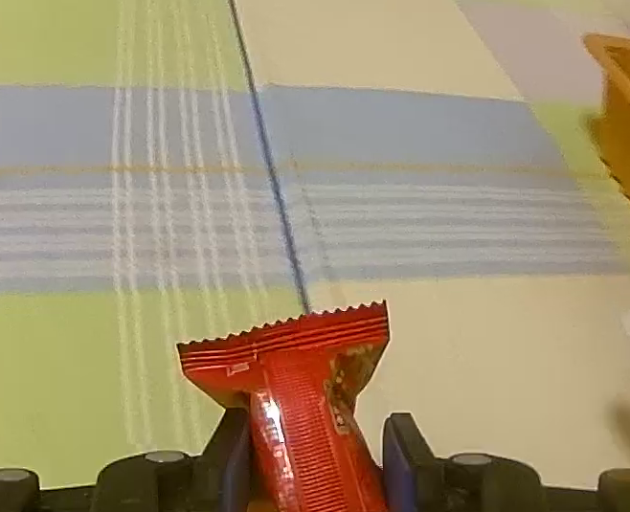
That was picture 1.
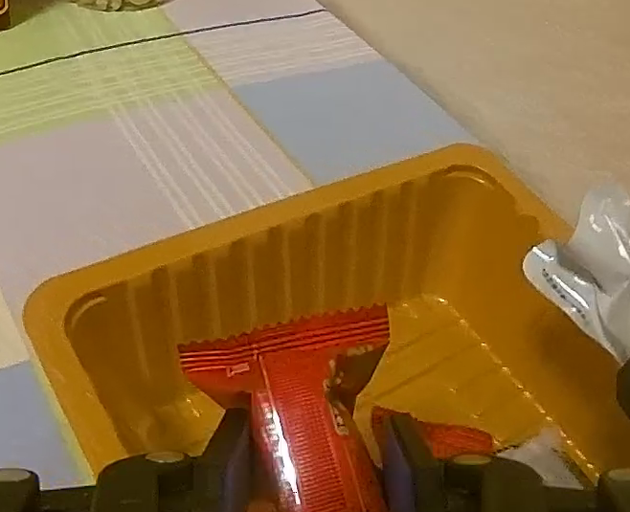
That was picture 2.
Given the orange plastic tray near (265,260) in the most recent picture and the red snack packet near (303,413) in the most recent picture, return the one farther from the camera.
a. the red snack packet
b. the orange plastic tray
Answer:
b
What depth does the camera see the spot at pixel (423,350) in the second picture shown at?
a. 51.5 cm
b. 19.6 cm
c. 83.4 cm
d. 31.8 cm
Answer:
d
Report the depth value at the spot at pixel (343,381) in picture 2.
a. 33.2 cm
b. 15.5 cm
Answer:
b
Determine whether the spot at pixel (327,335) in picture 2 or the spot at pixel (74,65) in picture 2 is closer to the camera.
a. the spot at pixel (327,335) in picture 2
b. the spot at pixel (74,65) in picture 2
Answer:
a
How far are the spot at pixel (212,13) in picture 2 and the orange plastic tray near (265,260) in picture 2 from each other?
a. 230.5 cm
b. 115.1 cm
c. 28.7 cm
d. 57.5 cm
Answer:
c
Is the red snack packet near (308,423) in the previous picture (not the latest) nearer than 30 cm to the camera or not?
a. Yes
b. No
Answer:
a
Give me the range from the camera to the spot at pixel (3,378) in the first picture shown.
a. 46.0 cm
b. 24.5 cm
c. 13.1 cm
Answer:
b
